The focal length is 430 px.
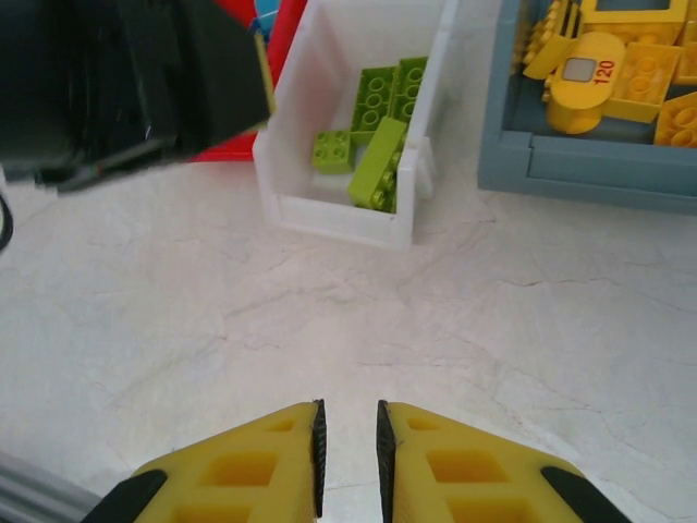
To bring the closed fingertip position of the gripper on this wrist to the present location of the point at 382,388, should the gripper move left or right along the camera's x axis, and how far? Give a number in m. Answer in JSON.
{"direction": "right", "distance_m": 0.027}

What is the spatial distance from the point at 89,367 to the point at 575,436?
405mm

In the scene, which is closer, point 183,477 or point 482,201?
point 183,477

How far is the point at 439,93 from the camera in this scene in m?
0.300

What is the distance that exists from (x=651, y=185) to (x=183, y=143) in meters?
0.256

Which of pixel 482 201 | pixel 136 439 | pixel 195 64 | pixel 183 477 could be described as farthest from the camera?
pixel 136 439

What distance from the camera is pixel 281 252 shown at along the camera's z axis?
0.368 metres

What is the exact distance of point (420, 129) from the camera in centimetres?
27.1

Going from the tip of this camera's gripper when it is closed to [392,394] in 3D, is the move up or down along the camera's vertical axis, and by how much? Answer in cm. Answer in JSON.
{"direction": "down", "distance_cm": 5.9}

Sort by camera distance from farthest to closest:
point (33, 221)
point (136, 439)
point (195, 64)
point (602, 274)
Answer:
point (33, 221) → point (136, 439) → point (602, 274) → point (195, 64)

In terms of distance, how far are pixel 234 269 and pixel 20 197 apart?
0.322 meters

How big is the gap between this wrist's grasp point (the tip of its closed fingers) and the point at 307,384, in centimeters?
24.4

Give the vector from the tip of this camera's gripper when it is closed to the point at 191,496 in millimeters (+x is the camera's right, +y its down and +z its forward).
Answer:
(-22, -4, -36)

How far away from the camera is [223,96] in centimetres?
15.8

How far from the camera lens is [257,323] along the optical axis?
35.6 centimetres

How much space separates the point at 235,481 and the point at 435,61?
28.1cm

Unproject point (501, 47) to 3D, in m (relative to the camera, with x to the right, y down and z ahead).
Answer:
(0.089, -0.121, 0.238)

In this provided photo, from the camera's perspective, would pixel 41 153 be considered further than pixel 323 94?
No

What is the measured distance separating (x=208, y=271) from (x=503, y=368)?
25.8 centimetres

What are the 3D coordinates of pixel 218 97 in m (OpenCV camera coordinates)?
(-0.046, -0.061, 0.156)

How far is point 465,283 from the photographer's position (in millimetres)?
312

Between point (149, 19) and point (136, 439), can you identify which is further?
point (136, 439)

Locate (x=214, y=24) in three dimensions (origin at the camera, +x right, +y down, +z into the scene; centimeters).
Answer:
(-4.8, -8.8, 15.7)

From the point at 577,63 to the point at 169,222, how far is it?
1.208ft

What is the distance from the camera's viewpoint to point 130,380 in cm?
38.0

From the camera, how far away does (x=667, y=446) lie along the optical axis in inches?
9.78

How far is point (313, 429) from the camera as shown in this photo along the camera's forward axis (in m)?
0.076
